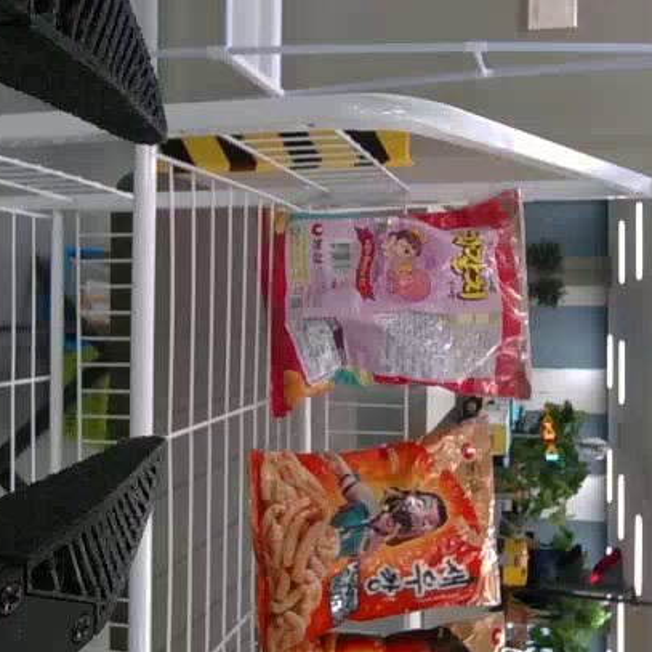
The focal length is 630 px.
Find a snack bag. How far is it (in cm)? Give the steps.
Location: (382, 531)
Edges: (257, 555), (493, 521)
Size in the image = √((493 − 257)² + (555 − 521)²) = 238 px
Physical size ≈ 19.8 cm
Distance = focal length × physical size / size in the image = 630 × 19.8 / 238 = 52.4 cm
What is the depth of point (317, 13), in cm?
168.6
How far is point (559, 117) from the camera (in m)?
1.542
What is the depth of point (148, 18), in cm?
175.1
